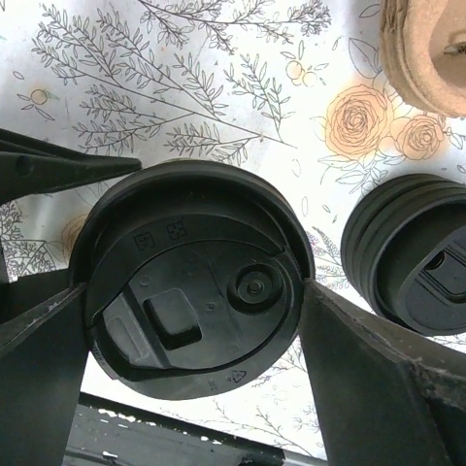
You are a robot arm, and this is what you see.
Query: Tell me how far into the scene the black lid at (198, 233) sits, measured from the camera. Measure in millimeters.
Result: The depth is 126 millimeters.
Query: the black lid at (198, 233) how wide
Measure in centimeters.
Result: That'd be about 7.7 centimeters.
